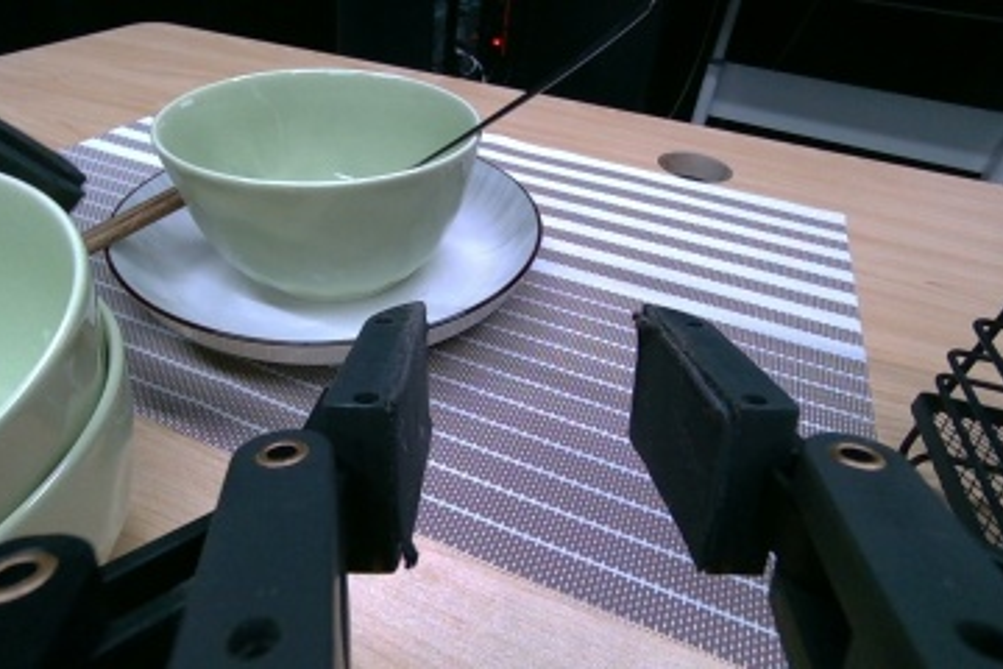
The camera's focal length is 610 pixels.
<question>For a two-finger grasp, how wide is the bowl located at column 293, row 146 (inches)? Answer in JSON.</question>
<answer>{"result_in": 3.9}</answer>
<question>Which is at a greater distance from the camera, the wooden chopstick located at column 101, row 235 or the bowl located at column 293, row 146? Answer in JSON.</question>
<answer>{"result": "bowl"}</answer>
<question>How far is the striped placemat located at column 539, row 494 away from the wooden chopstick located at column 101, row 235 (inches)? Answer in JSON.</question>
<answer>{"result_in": 7.4}</answer>
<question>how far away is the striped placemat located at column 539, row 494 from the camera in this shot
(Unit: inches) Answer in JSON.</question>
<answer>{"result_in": 7.6}</answer>
